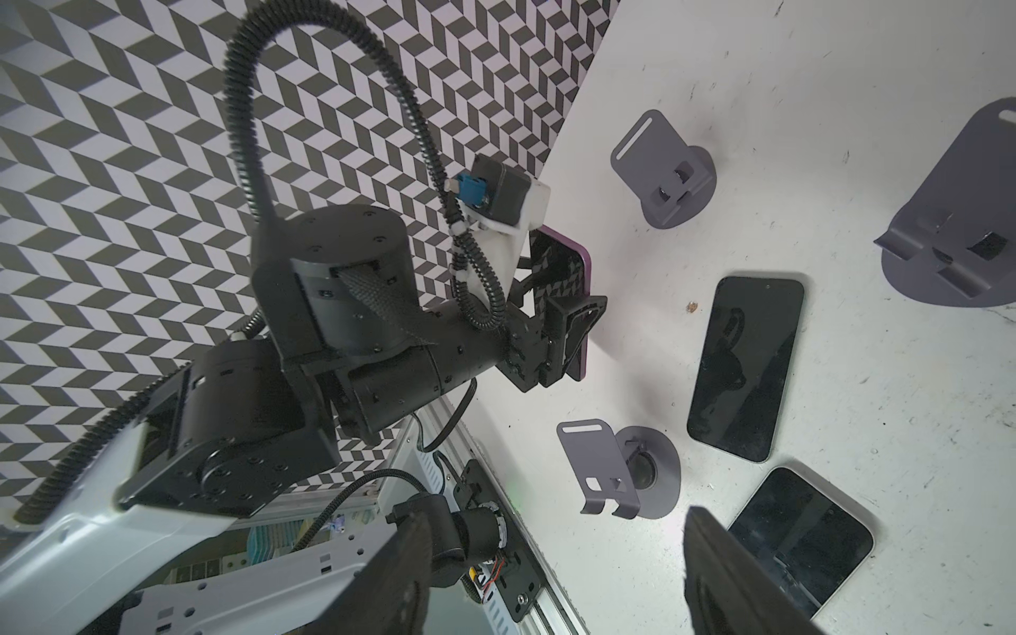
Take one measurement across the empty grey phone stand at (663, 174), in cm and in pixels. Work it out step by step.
Physical size ≈ 11.2 cm
Edges: (620, 139), (703, 208)
Size in the image = sqrt((703 - 620)^2 + (208 - 139)^2) = 108 px
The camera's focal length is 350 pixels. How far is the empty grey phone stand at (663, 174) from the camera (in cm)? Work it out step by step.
Depth = focal length * physical size / size in the image = 350 * 11.2 / 108 = 36.3 cm
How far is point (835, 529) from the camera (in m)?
0.251
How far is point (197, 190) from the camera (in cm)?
39.1
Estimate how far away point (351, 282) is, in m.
0.157
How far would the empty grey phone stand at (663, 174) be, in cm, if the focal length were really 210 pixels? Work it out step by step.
Depth = focal length * physical size / size in the image = 210 * 11.2 / 108 = 21.8 cm
